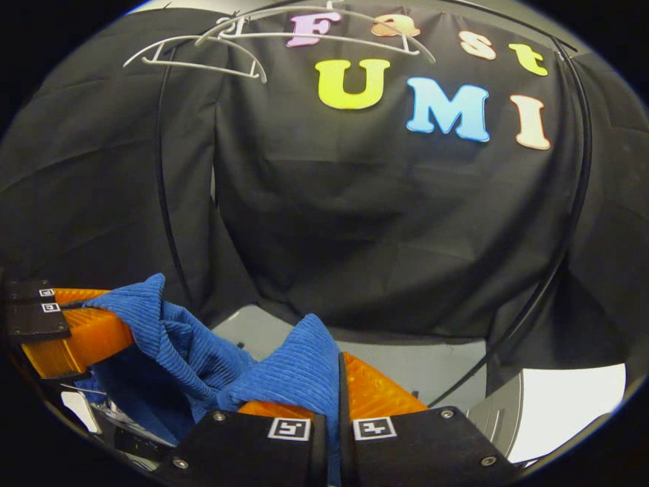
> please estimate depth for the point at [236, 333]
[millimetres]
1101 mm
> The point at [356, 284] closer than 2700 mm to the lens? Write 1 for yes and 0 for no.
1
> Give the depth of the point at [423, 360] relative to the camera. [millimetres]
967 mm
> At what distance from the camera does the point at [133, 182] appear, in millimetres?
659 mm
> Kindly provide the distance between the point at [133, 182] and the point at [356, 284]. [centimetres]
110 cm
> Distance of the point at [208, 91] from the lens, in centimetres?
81 cm
